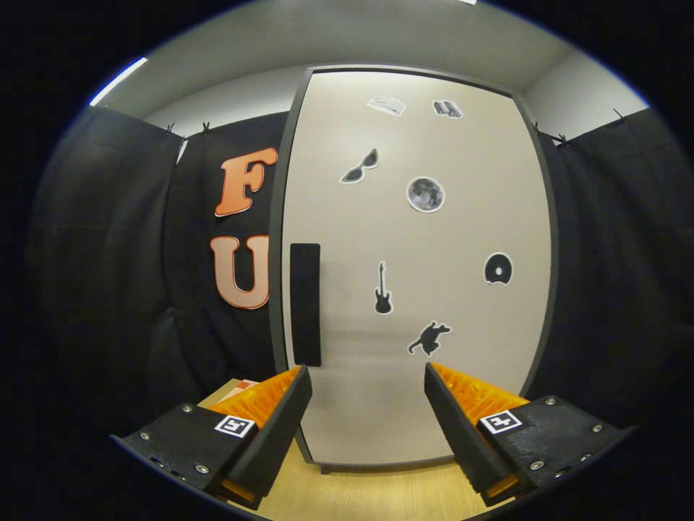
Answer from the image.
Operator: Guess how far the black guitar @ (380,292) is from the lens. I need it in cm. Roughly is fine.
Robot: Somewhere near 26cm.
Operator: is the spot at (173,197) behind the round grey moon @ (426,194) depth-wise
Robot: Yep
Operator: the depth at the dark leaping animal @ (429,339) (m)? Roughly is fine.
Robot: Close to 0.26m.
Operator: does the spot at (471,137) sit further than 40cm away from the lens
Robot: Nope
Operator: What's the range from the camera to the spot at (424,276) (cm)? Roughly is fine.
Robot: Maybe 26cm.
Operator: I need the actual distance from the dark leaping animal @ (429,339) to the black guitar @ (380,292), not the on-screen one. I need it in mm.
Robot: Roughly 91mm in a straight line.
